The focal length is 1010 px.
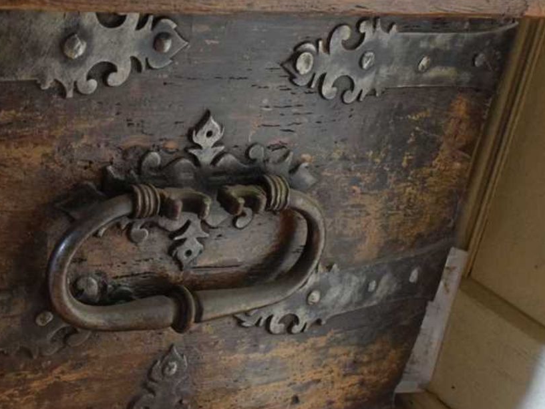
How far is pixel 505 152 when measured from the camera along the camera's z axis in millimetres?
1135

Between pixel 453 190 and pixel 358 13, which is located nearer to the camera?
pixel 358 13

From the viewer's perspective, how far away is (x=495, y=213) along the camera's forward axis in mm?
1159

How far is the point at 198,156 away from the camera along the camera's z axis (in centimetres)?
86

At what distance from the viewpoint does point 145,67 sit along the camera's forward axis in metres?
0.79

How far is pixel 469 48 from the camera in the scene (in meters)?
1.00

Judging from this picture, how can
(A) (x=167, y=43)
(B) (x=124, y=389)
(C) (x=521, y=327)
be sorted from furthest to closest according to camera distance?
(C) (x=521, y=327) → (B) (x=124, y=389) → (A) (x=167, y=43)

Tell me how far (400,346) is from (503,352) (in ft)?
0.36

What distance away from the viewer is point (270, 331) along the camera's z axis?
1.01m

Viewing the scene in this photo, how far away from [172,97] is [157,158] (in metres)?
0.05

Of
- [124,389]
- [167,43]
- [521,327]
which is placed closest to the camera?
[167,43]

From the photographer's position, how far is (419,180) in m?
1.05

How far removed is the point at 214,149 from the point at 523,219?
41 centimetres

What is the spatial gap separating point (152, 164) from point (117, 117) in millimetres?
57

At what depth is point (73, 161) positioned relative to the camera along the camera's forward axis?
0.79 metres

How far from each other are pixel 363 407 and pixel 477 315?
165 mm

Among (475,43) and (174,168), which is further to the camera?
(475,43)

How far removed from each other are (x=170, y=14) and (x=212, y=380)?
39 cm

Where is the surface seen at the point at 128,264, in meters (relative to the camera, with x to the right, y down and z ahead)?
(-0.12, 0.05, 0.87)

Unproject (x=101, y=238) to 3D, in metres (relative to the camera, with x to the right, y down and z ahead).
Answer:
(-0.14, 0.03, 0.84)

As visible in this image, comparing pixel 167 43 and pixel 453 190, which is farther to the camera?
pixel 453 190

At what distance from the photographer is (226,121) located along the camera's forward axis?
2.84 ft

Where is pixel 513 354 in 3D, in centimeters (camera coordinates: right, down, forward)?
(26, 16, 113)
